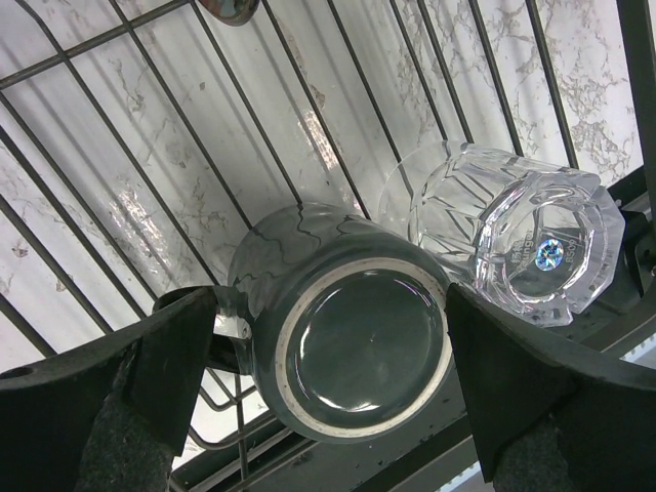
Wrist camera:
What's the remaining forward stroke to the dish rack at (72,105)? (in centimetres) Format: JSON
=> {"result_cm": 9.8}
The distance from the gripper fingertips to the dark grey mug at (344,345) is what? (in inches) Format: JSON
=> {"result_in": 0.8}
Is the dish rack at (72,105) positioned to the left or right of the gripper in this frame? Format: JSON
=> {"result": "left"}
